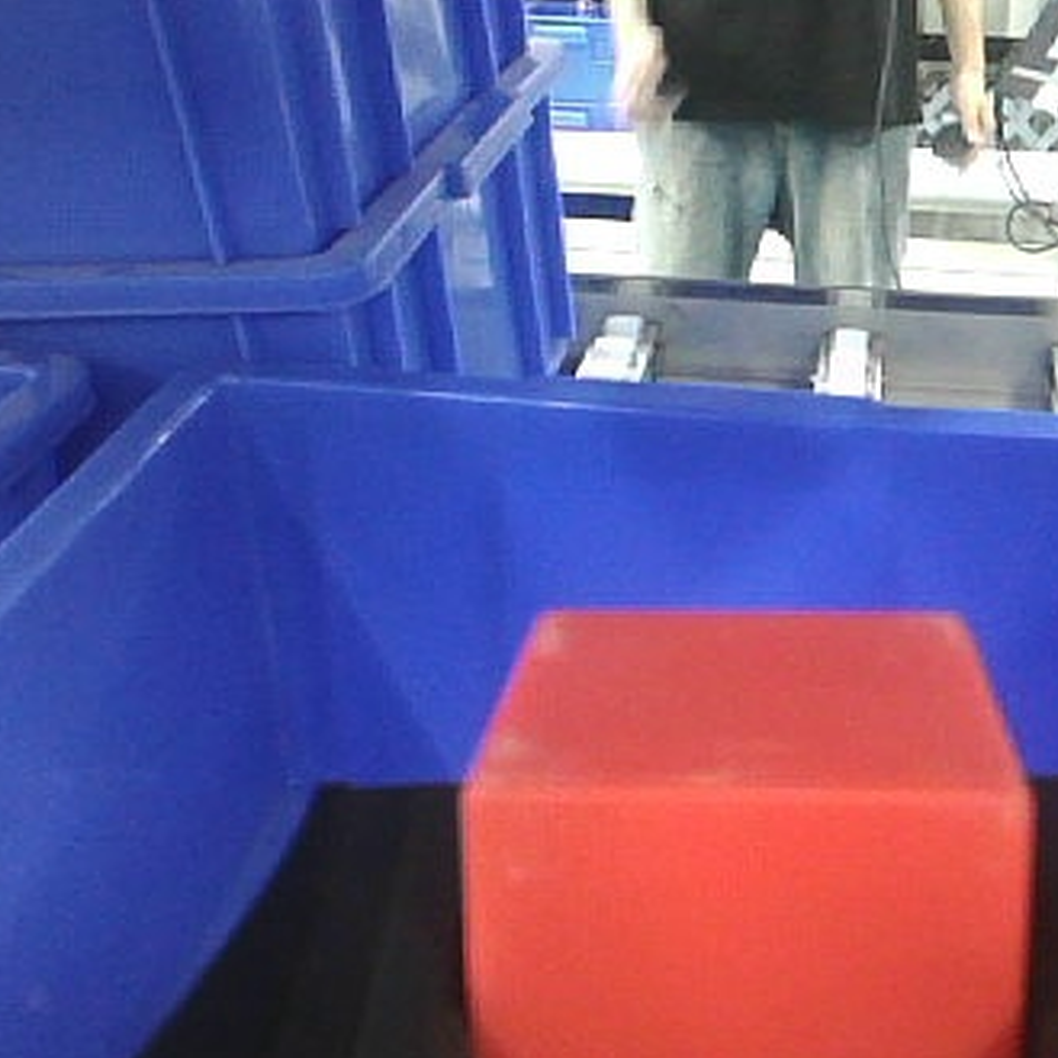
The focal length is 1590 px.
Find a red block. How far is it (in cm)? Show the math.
Position in the image: (754, 824)
Edge pixels: (467, 943), (1027, 943)
Apparent span = 1027 - 467 = 560 px
Real span: about 3.5 cm
Distance = focal length * real span / apparent span = 1590 * 3.5 / 560 = 9.9 cm
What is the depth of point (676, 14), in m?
2.22
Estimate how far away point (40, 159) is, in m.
0.53
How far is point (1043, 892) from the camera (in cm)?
10.1
